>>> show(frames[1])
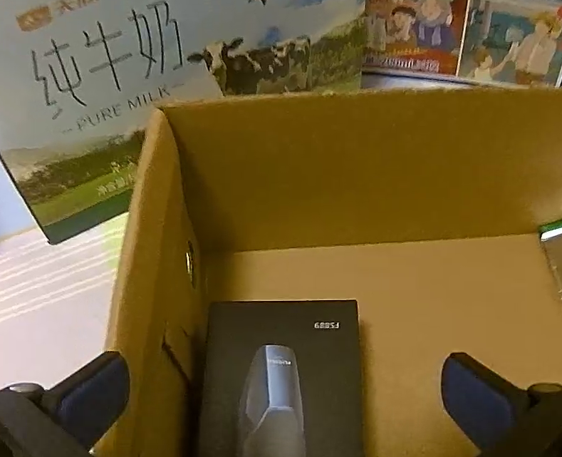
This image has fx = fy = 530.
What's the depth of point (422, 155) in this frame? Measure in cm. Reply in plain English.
Along the camera's viewing axis, point (422, 155) is 28.7 centimeters out.
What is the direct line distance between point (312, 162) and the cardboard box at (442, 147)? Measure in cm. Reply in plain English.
The distance of point (312, 162) from the cardboard box at (442, 147) is about 7.3 centimeters.
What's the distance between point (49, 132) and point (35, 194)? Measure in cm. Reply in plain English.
A string stretched from point (49, 132) to point (35, 194) would measure 5.1 centimeters.
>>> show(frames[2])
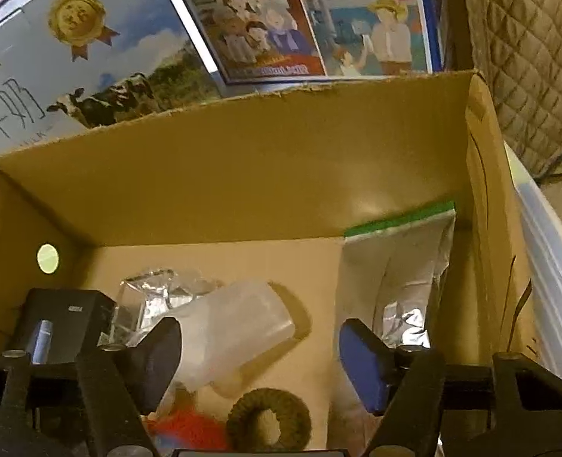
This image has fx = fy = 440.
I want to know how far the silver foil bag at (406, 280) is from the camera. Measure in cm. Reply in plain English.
The silver foil bag at (406, 280) sits 21.5 centimeters from the camera.
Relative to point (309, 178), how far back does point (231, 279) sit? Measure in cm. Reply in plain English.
The depth of point (231, 279) minus the depth of point (309, 178) comes out to 5.8 centimeters.
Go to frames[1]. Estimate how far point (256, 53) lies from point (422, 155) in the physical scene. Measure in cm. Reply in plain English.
A string stretched from point (422, 155) to point (256, 53) would measure 13.6 centimeters.
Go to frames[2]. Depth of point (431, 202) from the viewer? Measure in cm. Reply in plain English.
The camera sees point (431, 202) at a depth of 25.8 centimeters.
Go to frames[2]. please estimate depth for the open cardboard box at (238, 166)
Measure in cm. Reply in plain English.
The estimated depth of the open cardboard box at (238, 166) from the camera is 25.9 centimeters.
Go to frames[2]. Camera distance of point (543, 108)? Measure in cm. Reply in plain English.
In camera coordinates, point (543, 108) has a depth of 51.2 centimeters.
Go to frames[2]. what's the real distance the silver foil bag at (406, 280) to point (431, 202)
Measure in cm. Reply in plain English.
Point (431, 202) lies at a distance from the silver foil bag at (406, 280) of about 6.6 centimeters.
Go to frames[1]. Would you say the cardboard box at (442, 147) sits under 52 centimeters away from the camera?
yep
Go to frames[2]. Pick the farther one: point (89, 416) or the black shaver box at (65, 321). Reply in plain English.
Checking point (89, 416) against the black shaver box at (65, 321), the farther from the camera turns out to be the black shaver box at (65, 321).
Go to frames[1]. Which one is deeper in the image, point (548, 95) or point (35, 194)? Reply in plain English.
Between point (548, 95) and point (35, 194), the one that lies farther from the camera is point (35, 194).
